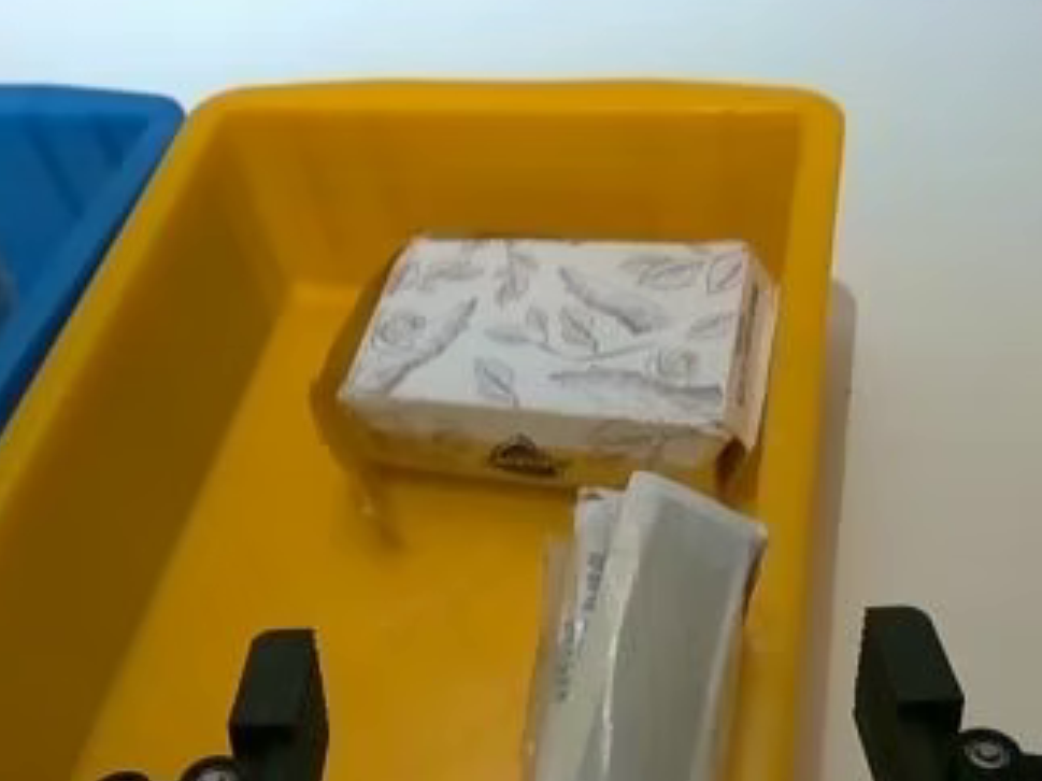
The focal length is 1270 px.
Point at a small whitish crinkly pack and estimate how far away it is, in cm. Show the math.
Pixel: (637, 692)
Opposite edges: (541, 690), (723, 716)
Apparent size = √((723 − 541)² + (716 − 690)²) = 184 px
Physical size ≈ 2.6 cm
Depth = focal length × physical size ÷ apparent size = 1270 × 2.6 ÷ 184 = 17.9 cm
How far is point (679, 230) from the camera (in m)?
0.338
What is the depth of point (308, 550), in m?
0.329
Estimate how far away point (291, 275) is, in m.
0.381
